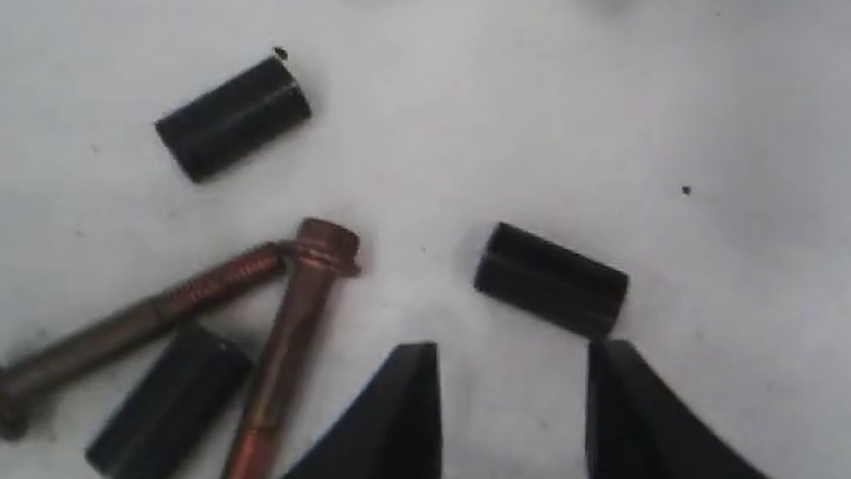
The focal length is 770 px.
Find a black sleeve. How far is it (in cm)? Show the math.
Pixel: (551, 280)
Opposite edges: (484, 254), (620, 312)
Size in pixels = √((620 - 484)² + (312 - 254)²) = 148 px
True size ≈ 3.4 cm
Depth = focal length × true size / size in pixels = 770 × 3.4 / 148 = 17.7 cm
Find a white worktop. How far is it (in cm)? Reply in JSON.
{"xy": [782, 82], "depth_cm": 21.9}
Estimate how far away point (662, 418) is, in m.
0.090
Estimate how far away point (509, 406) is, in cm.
18.1
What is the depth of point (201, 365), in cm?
16.3
